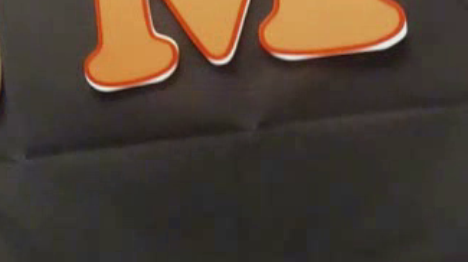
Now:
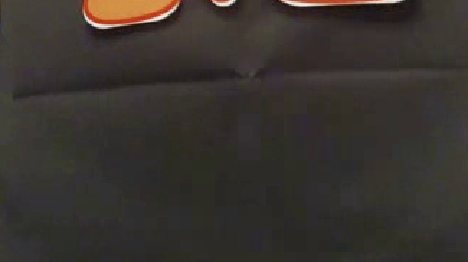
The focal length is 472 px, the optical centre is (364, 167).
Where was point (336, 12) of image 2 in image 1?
[329, 61]
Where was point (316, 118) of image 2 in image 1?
[319, 161]
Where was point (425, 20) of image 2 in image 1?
[415, 61]
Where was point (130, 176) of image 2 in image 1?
[150, 223]
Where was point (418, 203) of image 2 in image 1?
[422, 231]
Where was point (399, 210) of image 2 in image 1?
[405, 239]
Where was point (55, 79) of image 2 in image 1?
[66, 137]
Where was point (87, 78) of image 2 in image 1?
[97, 135]
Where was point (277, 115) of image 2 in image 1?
[282, 161]
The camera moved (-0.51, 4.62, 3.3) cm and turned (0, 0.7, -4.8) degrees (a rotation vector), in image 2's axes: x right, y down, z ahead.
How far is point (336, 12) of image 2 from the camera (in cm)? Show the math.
Same point in image 1: (329, 61)
Lens distortion: too large to triangulate
Depth by eye: about 45.0 cm
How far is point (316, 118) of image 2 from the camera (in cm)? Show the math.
Same point in image 1: (319, 161)
Lens distortion: too large to triangulate
Depth by eye: about 48.8 cm
